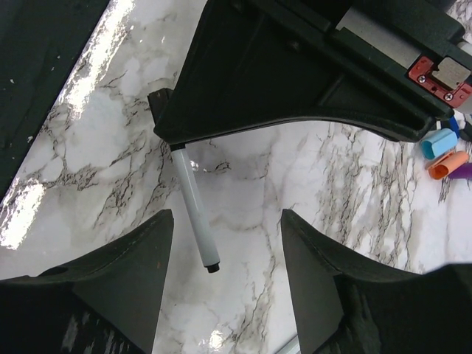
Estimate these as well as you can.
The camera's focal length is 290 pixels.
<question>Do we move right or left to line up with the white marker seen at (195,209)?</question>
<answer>left</answer>
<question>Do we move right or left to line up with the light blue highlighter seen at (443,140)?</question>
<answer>right</answer>
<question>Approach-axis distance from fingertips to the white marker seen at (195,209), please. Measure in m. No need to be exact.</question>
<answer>approx. 0.01 metres</answer>
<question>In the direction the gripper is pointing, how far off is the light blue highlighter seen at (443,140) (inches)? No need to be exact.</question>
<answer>approx. 6 inches</answer>
